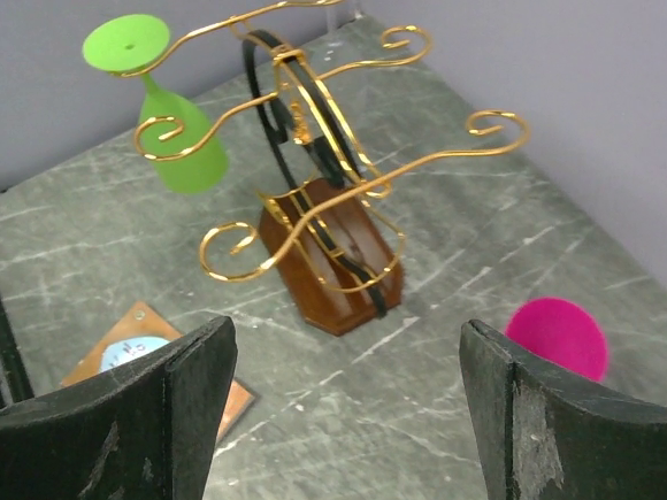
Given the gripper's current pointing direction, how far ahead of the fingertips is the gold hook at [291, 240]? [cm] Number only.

10.7

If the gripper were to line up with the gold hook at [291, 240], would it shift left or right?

left

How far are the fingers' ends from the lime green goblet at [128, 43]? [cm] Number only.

38.8

